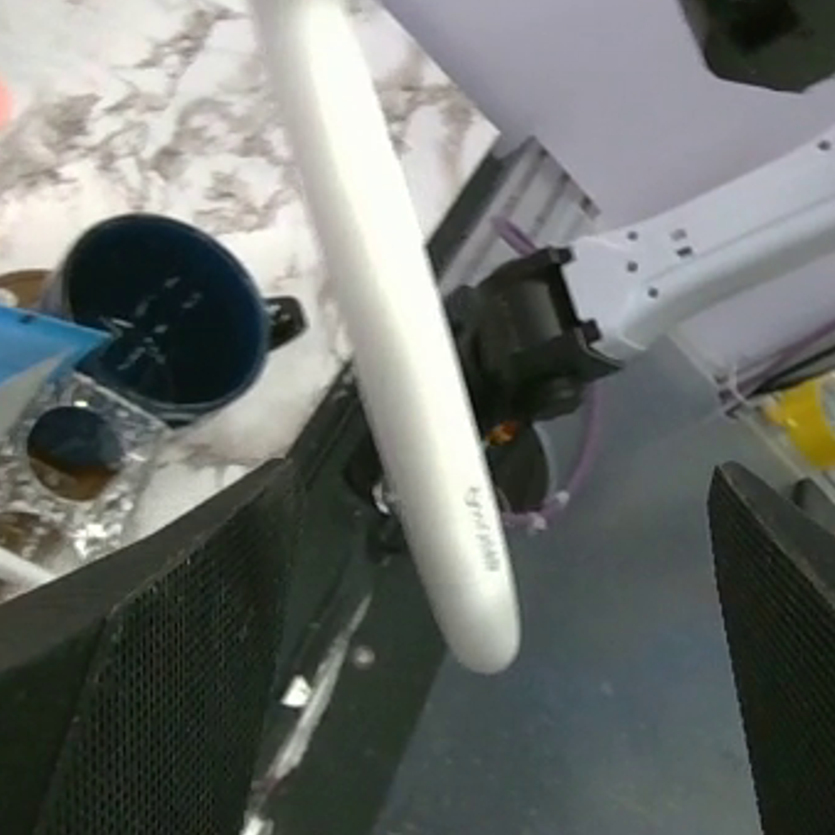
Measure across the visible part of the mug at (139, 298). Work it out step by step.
True span ≈ 8.7 cm
Endpoints: (73, 248), (251, 384)
Apparent span = sqrt((251 - 73)^2 + (384 - 248)^2) = 224 px
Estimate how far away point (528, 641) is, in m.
0.610
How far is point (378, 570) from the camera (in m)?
0.551
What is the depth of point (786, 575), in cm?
10.2
